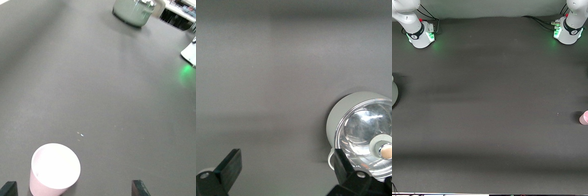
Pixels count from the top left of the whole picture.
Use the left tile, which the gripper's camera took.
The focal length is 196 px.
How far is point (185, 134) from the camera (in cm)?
63.5
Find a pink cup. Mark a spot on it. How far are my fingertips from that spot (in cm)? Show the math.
Where the fingertips would meet: at (75, 193), depth ≈ 16.4 cm
Pink cup: at (54, 171), depth ≈ 34.3 cm
Forward = object depth - fingertip depth = 34.3 - 16.4 = 17.9 cm
Right of the fingertips ≈ -4.8 cm
Down from the fingertips ≈ 2.8 cm
Distance = sqrt(forward^2 + right^2 + down^2) = sqrt(17.9^2 + (-4.8)^2 + 2.8^2) = 18.7 cm
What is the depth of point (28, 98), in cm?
48.0
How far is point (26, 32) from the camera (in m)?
0.689
